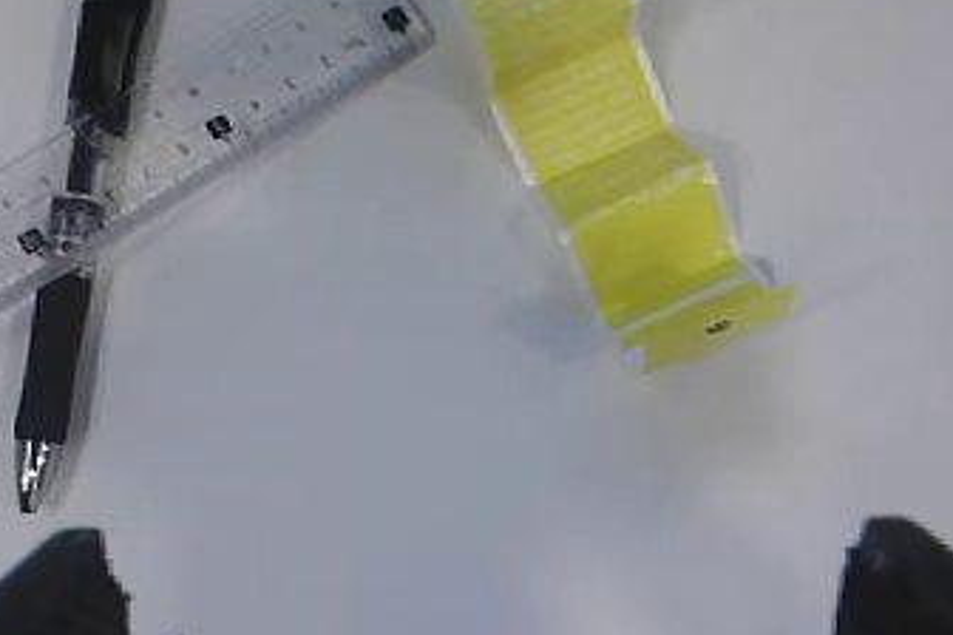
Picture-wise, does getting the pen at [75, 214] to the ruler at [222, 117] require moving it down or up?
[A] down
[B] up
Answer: B
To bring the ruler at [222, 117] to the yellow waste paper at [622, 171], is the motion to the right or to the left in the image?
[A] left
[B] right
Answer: B
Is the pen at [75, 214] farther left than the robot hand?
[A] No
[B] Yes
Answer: B
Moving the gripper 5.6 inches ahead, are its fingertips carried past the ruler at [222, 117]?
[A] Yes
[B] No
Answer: B
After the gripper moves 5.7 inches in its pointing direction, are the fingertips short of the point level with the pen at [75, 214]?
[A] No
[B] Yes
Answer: B
